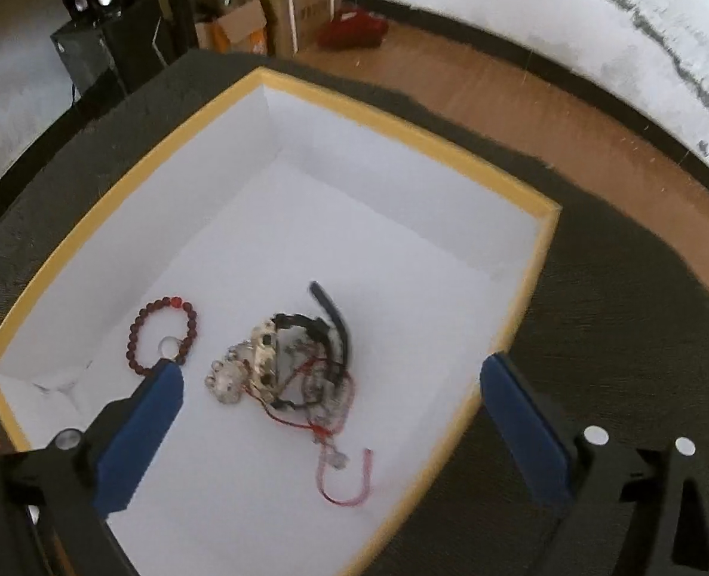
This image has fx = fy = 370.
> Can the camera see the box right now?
yes
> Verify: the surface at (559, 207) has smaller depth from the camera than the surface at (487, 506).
no
